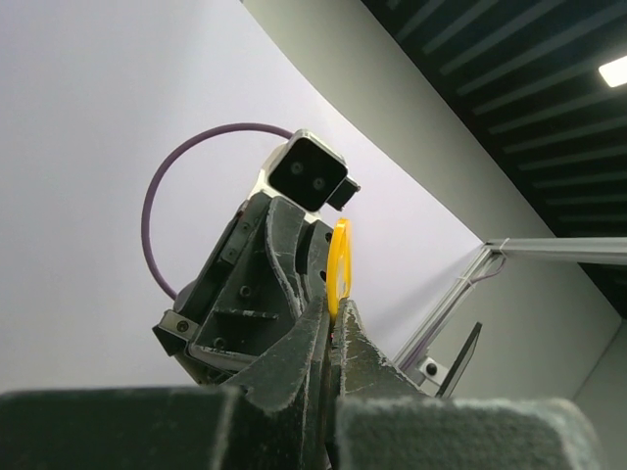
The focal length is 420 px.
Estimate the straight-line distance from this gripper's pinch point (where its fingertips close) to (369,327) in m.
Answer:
0.734

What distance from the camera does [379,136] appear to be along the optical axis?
240.4 centimetres

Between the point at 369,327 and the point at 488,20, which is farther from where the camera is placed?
the point at 488,20

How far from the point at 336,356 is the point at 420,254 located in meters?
0.824

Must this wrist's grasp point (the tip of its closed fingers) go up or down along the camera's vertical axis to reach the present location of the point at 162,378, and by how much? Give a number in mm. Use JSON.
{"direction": "down", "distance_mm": 234}

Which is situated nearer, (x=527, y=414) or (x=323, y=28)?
(x=527, y=414)

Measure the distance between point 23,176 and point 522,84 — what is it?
2529 mm

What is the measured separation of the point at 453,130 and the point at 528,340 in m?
1.499

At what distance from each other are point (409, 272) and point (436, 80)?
221.8 centimetres

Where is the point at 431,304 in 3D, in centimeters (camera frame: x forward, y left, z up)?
(88.6, -25.5, -14.9)

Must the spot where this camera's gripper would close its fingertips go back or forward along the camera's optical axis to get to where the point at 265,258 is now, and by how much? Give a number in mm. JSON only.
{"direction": "forward", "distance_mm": 93}

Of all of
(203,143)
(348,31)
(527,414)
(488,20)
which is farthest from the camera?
(348,31)

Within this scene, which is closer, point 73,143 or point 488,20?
point 73,143

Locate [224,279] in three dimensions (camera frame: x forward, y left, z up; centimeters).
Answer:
(24.8, 5.0, -2.6)

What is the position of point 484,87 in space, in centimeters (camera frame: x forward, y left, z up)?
(264.3, -111.4, 96.2)

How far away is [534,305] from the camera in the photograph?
273.9cm

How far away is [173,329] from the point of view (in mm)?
226

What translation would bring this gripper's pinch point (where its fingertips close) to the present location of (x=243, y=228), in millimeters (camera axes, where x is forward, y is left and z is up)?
(106, 48, 29)

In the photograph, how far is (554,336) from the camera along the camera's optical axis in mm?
2772

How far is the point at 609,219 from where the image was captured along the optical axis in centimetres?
259.3

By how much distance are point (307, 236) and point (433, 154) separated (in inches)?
94.74

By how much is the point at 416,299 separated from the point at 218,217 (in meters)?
0.436

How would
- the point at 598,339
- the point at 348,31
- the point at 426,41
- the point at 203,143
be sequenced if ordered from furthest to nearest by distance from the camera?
the point at 598,339, the point at 426,41, the point at 348,31, the point at 203,143

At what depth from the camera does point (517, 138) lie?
2692mm

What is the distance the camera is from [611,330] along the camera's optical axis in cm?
292.0

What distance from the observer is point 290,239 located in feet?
0.795

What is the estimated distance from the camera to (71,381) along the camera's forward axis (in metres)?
0.761
